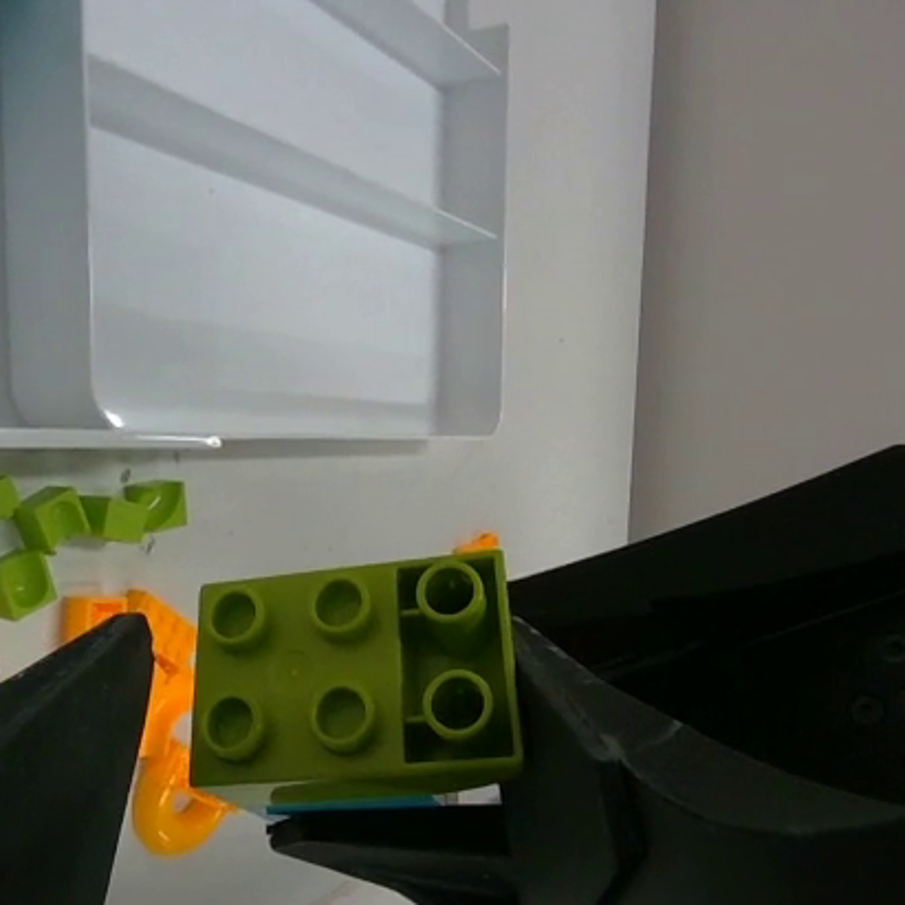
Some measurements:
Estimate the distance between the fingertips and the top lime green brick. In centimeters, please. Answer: 2.7 cm
